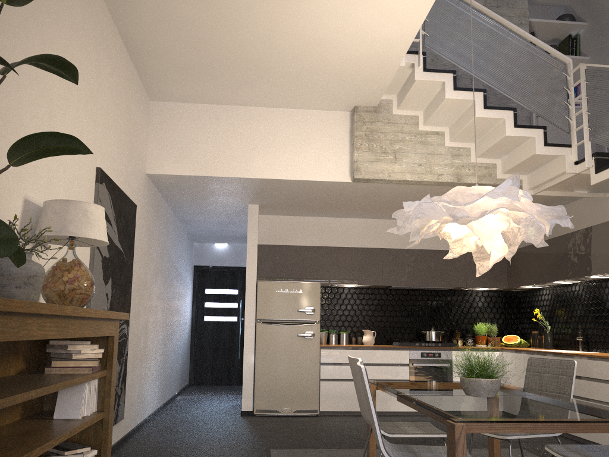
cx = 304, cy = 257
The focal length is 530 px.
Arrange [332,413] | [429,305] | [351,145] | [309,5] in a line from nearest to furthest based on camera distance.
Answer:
1. [309,5]
2. [351,145]
3. [332,413]
4. [429,305]

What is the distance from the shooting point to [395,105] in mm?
5825

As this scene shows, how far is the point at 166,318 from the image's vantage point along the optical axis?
23.9ft

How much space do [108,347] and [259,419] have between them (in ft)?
12.2

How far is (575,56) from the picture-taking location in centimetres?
633

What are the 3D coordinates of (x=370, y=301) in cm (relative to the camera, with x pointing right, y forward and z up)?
(96, 761, -63)

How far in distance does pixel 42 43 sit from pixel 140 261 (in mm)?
2881

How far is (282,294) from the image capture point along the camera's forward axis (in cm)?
680

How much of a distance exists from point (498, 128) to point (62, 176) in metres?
4.08

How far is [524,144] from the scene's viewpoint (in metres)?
5.34

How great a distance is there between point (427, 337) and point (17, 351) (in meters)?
5.58

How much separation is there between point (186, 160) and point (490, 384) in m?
4.00

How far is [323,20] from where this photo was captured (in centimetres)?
422

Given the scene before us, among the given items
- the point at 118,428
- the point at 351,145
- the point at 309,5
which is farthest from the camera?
the point at 351,145

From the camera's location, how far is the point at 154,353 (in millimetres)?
6480

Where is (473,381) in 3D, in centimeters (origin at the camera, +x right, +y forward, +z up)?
(99, 308, -72)

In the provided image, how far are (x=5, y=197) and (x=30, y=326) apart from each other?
97 centimetres

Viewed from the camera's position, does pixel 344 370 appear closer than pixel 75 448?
No

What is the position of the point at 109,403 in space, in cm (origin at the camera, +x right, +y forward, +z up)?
(-110, 297, -82)

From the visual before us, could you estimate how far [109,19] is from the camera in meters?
4.18

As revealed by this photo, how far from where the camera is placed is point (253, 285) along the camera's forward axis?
6.86m

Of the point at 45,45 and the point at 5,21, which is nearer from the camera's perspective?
the point at 5,21
